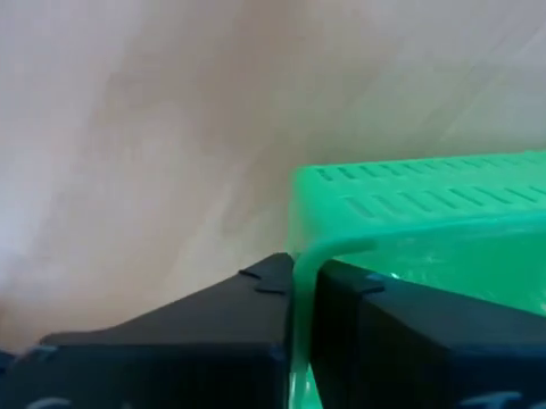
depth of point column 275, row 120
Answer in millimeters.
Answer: 119
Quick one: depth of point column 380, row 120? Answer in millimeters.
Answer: 122
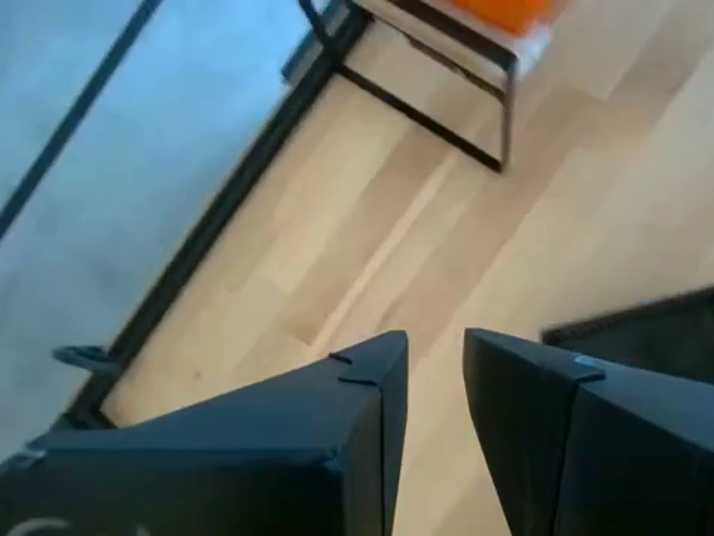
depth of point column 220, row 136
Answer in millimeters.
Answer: 1321
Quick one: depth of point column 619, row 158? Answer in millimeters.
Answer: 415
